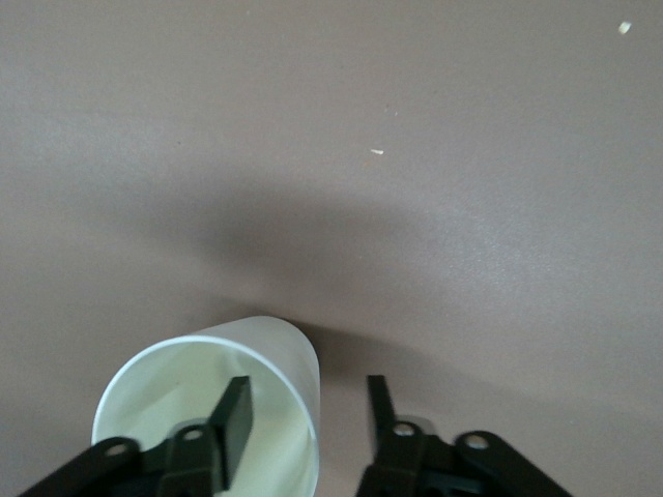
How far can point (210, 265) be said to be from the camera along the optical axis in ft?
0.688

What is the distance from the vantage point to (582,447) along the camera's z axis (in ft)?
0.636

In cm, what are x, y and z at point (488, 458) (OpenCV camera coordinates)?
(3.9, 5.2, 10.0)

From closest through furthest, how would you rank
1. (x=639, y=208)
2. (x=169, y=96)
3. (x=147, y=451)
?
(x=147, y=451) < (x=639, y=208) < (x=169, y=96)

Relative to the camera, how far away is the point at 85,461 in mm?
102

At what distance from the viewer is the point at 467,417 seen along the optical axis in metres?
0.199

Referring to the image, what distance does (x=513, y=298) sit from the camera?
0.639ft

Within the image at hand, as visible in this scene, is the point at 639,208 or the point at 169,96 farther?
the point at 169,96

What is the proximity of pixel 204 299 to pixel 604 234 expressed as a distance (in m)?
0.201

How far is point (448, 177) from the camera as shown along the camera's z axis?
19.6 cm

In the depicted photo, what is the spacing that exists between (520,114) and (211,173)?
156mm

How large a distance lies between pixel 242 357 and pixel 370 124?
136 millimetres

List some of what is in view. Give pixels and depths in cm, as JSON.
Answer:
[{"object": "cup", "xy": [271, 357], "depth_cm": 13.6}]

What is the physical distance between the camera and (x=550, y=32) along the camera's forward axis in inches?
7.40

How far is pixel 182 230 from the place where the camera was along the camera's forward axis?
0.691 ft

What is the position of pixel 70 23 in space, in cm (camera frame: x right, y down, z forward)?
(-14.1, -12.1, 21.2)

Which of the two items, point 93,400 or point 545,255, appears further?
point 93,400

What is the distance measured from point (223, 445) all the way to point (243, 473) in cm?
5.3
